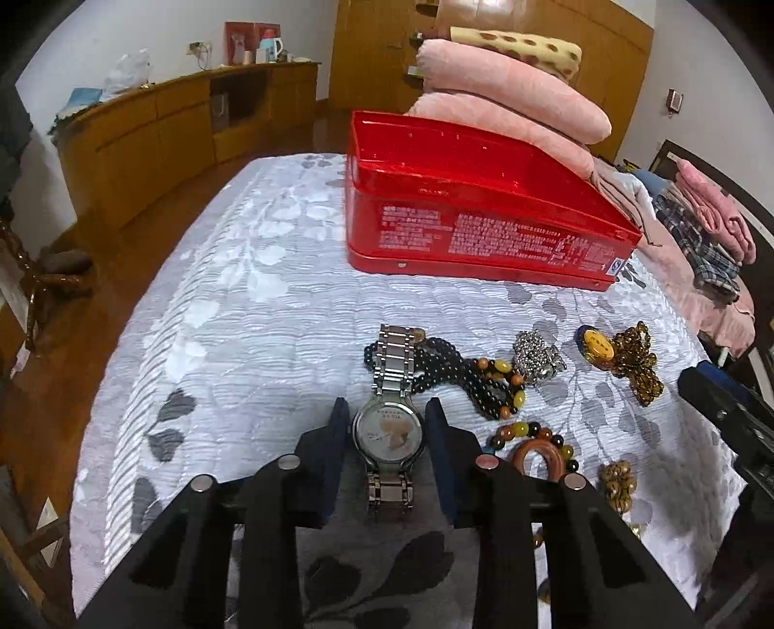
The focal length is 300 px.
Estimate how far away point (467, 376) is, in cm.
13.5
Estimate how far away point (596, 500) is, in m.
0.052
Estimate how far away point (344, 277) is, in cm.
18.1
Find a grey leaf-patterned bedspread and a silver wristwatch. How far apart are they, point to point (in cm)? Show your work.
Grey leaf-patterned bedspread: at (237, 352), depth ≈ 13.6 cm
Silver wristwatch: at (388, 435), depth ≈ 10.4 cm
Offset across the image ≈ 8.0 cm
Depth offset = 13.6 − 10.4 = 3.2 cm
Total distance = √(offset across the image² + depth offset²) = √(8.0² + 3.2²) = 8.6 cm
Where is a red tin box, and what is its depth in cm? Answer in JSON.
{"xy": [439, 197], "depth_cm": 14.8}
